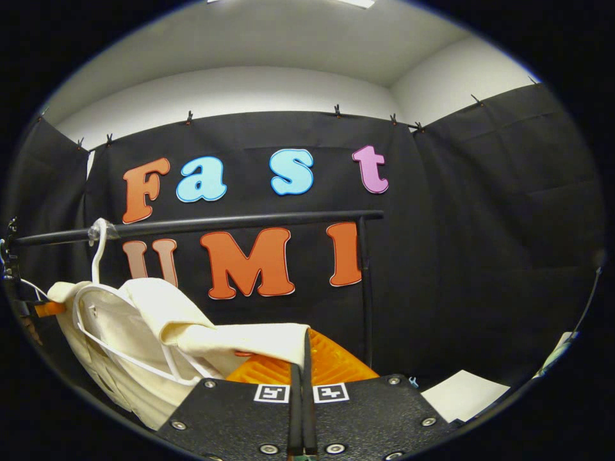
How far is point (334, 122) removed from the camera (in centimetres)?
96.2

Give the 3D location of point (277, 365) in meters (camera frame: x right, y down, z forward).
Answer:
(-0.015, 0.084, 0.088)

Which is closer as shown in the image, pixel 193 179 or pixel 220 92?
pixel 193 179

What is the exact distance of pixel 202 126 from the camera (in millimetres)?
830

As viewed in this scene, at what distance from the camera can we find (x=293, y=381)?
7.1 centimetres

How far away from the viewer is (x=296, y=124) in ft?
3.01

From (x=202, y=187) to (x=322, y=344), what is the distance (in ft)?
2.88

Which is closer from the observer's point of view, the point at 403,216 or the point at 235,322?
the point at 235,322

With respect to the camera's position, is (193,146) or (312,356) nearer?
(312,356)

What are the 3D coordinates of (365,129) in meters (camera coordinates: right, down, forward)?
(0.335, -0.651, 0.993)

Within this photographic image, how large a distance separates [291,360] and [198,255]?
792 mm

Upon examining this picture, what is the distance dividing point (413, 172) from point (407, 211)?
0.912 ft

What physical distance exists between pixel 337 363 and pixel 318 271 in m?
0.77

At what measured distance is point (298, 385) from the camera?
6.7 centimetres

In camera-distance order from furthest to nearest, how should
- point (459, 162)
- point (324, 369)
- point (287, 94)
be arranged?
point (287, 94) → point (459, 162) → point (324, 369)

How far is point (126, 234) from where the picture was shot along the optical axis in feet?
0.61

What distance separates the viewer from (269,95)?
1.03 meters

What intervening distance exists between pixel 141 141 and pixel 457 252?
73.42 inches

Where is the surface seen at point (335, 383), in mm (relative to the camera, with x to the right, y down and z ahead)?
(14, 80, 69)

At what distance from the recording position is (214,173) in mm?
811

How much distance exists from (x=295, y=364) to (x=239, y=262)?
0.74 m

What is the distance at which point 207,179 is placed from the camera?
80.2 centimetres

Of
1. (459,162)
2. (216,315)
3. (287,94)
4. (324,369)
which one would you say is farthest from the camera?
(287,94)
